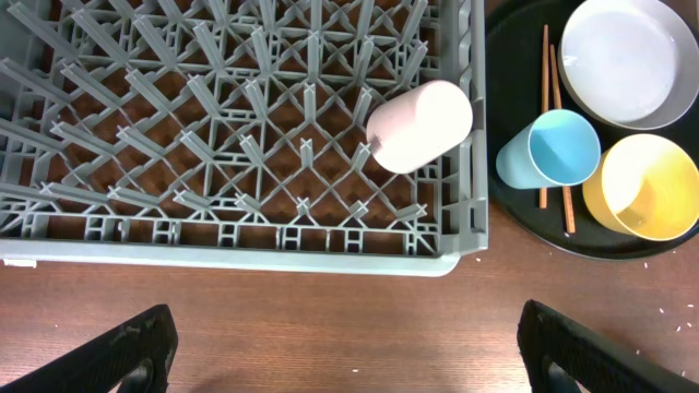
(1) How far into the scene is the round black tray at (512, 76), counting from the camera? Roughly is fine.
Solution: The range from the camera to the round black tray at (512, 76) is 17 in.
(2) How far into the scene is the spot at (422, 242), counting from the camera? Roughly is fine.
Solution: The range from the camera to the spot at (422, 242) is 15 in.
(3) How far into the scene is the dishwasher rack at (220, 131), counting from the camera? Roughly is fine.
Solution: The range from the camera to the dishwasher rack at (220, 131) is 15 in.
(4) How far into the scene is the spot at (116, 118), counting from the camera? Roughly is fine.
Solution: The range from the camera to the spot at (116, 118) is 15 in.
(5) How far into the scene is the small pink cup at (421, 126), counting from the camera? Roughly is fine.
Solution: The range from the camera to the small pink cup at (421, 126) is 12 in.
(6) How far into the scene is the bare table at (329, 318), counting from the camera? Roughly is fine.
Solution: The range from the camera to the bare table at (329, 318) is 15 in.
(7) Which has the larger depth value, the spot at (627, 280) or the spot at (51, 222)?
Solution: Checking the spot at (627, 280) against the spot at (51, 222), the farther from the camera turns out to be the spot at (627, 280).
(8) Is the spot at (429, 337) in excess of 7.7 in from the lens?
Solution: yes
